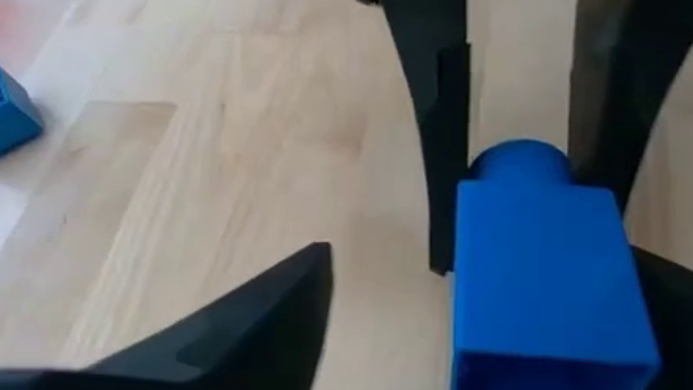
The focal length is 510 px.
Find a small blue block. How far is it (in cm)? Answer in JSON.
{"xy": [553, 354], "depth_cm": 7.4}
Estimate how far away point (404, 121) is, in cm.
21.4
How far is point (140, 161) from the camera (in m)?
0.220
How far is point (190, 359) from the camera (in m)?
0.061
